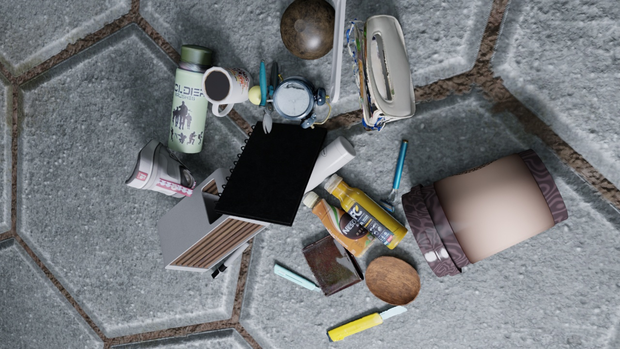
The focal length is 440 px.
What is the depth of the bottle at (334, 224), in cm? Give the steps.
Edge pixels: (305, 195), (367, 249)
Real span parallel to the image plane ≈ 17.2 cm
Span in pixels = √((367 - 305)² + (249 - 195)²) = 82 px
Distance = focal length · real span / span in pixels = 440 · 17.2 / 82 = 92.3 cm
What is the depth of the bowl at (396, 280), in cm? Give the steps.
Edge pixels: (365, 279), (420, 279)
Real span parallel to the image plane ≈ 11.4 cm
Span in pixels = 420 - 365 = 55 px
Distance = focal length · real span / span in pixels = 440 · 11.4 / 55 = 91.2 cm
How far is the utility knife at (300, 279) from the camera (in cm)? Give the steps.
Edge pixels: (273, 266), (320, 291)
Real span parallel to the image plane ≈ 12.0 cm
Span in pixels = √((320 - 273)² + (291 - 266)²) = 53 px
Distance = focal length · real span / span in pixels = 440 · 12.0 / 53 = 99.6 cm
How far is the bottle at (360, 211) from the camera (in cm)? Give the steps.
Edge pixels: (326, 178), (400, 241)
Real span parallel to the image plane ≈ 19.7 cm
Span in pixels = √((400 - 326)² + (241 - 178)²) = 97 px
Distance = focal length · real span / span in pixels = 440 · 19.7 / 97 = 89.4 cm
